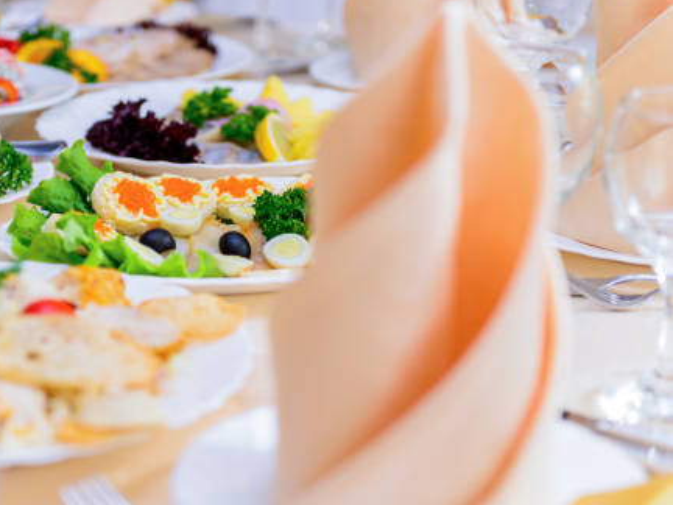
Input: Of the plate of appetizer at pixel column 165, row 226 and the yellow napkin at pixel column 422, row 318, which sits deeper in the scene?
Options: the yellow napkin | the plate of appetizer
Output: the plate of appetizer
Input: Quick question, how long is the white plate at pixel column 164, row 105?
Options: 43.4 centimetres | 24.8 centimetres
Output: 24.8 centimetres
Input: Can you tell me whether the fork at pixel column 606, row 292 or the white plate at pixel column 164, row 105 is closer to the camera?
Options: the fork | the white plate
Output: the fork
